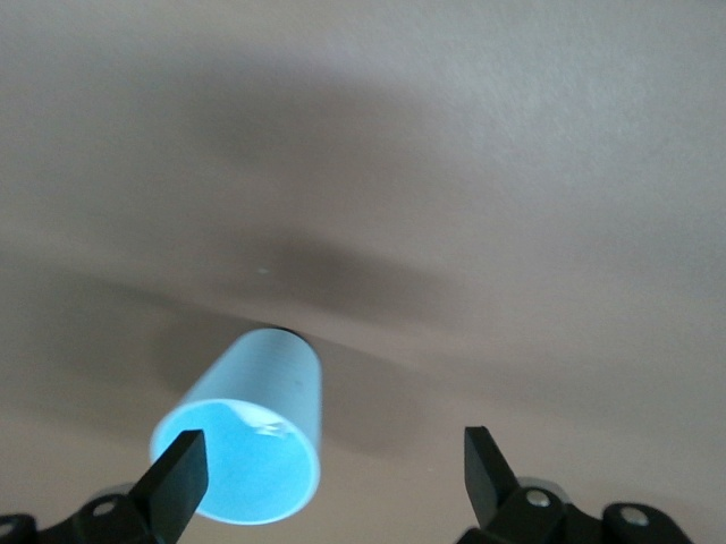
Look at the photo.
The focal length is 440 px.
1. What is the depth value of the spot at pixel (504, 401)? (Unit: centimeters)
26.9 cm
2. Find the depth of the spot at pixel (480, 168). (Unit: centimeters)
21.9 cm
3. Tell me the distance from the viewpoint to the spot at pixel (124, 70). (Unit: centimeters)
21.5 cm
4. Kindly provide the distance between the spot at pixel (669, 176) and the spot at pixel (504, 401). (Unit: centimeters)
15.3 cm
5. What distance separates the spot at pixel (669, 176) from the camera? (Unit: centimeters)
21.3 cm
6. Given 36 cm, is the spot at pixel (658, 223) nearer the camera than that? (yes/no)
yes
